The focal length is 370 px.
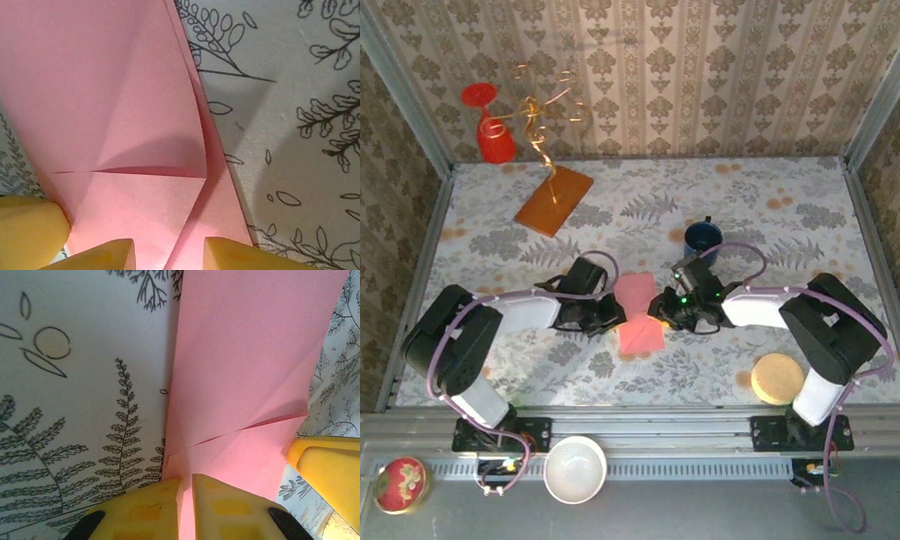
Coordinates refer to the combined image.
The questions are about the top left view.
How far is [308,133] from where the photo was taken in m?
0.070

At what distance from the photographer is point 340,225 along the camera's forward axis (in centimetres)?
7.3

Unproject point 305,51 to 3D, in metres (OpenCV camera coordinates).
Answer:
(0.022, -0.014, 0.064)

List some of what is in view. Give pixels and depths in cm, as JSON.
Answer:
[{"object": "paper", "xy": [68, 48], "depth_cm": 10.7}]

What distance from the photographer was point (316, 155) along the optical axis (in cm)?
7.0

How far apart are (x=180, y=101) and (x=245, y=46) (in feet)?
0.074

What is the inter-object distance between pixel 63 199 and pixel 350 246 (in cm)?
10.8

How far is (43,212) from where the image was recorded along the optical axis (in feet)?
0.456

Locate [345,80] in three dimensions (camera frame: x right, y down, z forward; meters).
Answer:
(0.027, -0.009, 0.062)

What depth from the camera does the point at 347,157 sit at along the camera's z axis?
0.067 m

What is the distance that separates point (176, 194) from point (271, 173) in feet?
0.101

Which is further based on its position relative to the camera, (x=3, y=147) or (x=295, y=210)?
(x=3, y=147)

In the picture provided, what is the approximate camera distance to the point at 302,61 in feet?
0.213

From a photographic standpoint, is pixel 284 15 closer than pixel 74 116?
Yes

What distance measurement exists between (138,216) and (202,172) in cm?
3.4

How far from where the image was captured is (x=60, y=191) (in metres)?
0.145

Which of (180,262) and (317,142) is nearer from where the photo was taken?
(317,142)

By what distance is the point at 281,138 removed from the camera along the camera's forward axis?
74 millimetres
